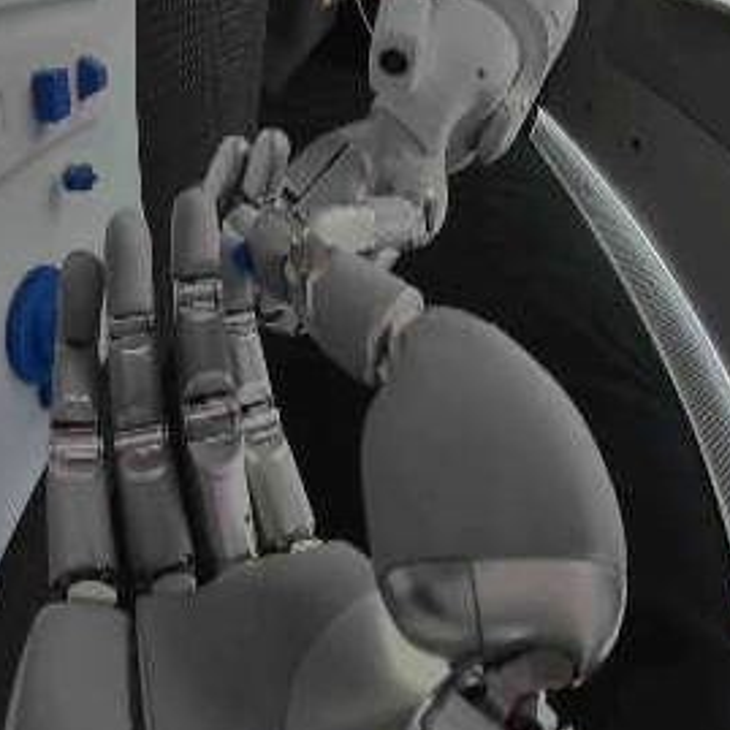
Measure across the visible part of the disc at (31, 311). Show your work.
True size ~ 5.7 cm
Endpoints: (27, 382), (35, 266)
Size in pixels = sqrt((35 - 27)**2 + (382 - 266)**2) = 116 px
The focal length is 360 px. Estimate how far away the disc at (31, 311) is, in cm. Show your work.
Distance from the camera = focal length * true size / size in pixels = 360 * 5.7 / 116 = 17.7 cm
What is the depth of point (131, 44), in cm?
22.2
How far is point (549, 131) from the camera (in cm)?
234.8
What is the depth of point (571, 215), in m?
1.912
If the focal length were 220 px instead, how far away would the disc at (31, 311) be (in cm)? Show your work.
Distance from the camera = focal length * true size / size in pixels = 220 * 5.7 / 116 = 10.8 cm
